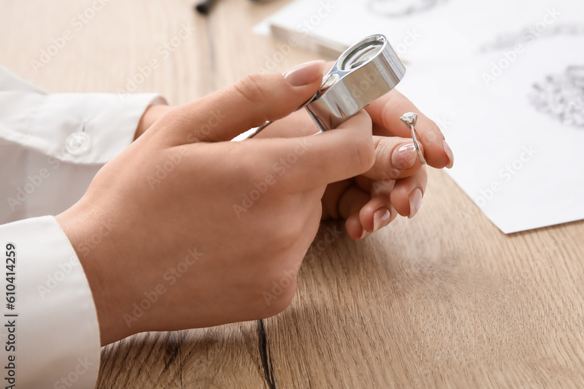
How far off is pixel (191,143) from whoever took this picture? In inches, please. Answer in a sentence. It's 9.8 inches away.
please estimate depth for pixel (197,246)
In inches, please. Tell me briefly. Close to 10.0 inches.
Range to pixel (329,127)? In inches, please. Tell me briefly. Roughly 10.1 inches from the viewpoint.
